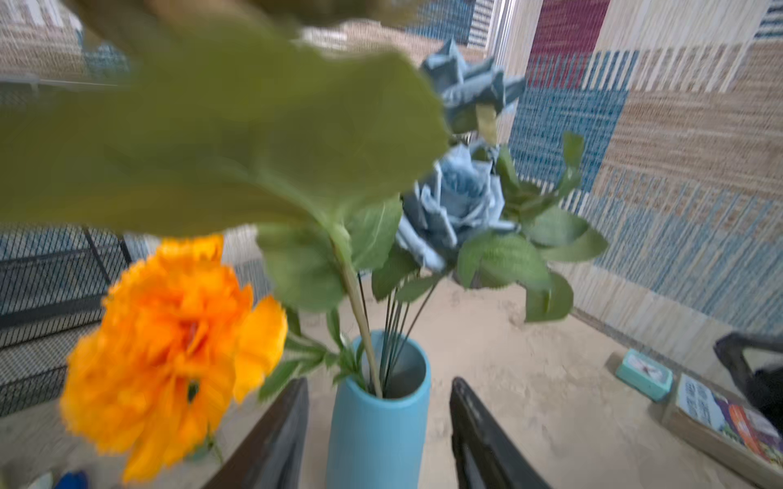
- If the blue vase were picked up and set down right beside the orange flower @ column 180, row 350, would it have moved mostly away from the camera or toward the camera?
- Toward the camera.
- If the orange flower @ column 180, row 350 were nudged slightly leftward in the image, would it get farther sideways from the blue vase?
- Yes.
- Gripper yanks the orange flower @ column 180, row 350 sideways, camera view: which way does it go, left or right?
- Right.
